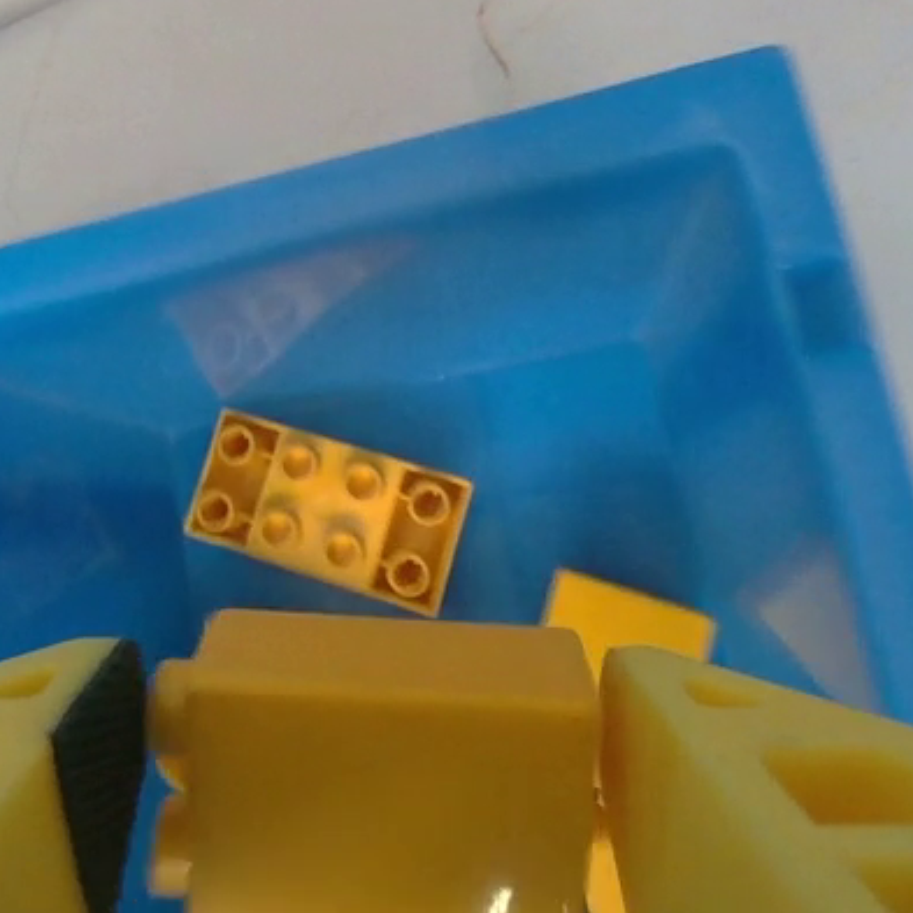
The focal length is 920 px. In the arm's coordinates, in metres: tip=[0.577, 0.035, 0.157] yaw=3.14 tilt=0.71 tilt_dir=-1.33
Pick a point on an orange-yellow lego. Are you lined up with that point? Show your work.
Orange-yellow lego: at (372, 758)
Going straight down, the gripper lands at: (368, 686)
Gap right in the picture ≈ 0.003 m
Gap up in the picture ≈ -0.005 m
Picture right, in the arm's axes = (cos(yaw), sin(yaw)) = (cos(3.14), sin(3.14)) = (-1.000, 0.002)
Picture up, in the arm's axes = (-sin(yaw), cos(yaw)) = (-0.002, -1.000)
Move = gap right × picture right + gap up × picture up = 0.003 × (-1.000, 0.002) + (-0.005) × (-0.002, -1.000) = (-0.003, 0.005) m
Goal = tip + move = (0.577, 0.035) + (-0.003, 0.005) = (0.574, 0.040) m
Distance to move = √((-0.003)² + 0.005²) = 0.006 m
Lined up (within 0.02 m)? 0.006 < 0.02, so yes
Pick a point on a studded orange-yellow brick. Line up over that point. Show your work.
Studded orange-yellow brick: at (326, 512)
Going straight down, the gripper lands at: (368, 686)
Gap right in the picture ≈ -0.032 m
Gap up in the picture ≈ 0.024 m
Picture right, in the arm's axes = (cos(yaw), sin(yaw)) = (cos(3.14), sin(3.14)) = (-1.000, 0.002)
Picture up, in the arm's axes = (-sin(yaw), cos(yaw)) = (-0.002, -1.000)
Move = gap right × picture right + gap up × picture up = -0.032 × (-1.000, 0.002) + 0.024 × (-0.002, -1.000) = (0.032, -0.024) m
Goal = tip + move = (0.577, 0.035) + (0.032, -0.024) = (0.609, 0.011) m
Distance to move = √(0.032² + (-0.024)²) = 0.040 m
Lined up before the move (within 0.02 m)? 0.040 ≥ 0.02, so no
